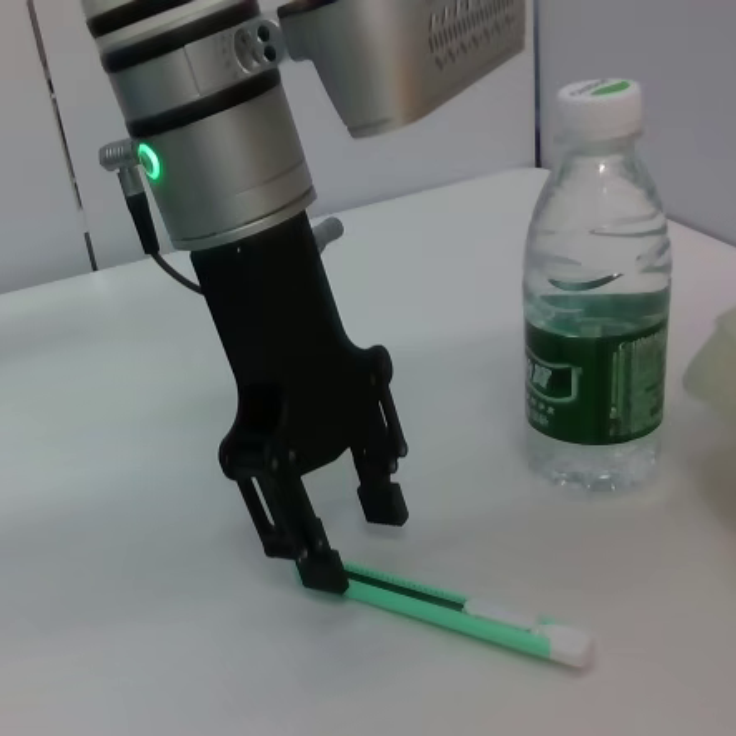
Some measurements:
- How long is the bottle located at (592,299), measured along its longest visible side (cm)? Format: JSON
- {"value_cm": 17.7}
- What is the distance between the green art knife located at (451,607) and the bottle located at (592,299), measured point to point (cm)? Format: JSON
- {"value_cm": 14.0}
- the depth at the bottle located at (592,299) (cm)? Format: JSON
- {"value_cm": 42.0}
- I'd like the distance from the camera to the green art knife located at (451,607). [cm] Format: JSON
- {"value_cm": 40.3}
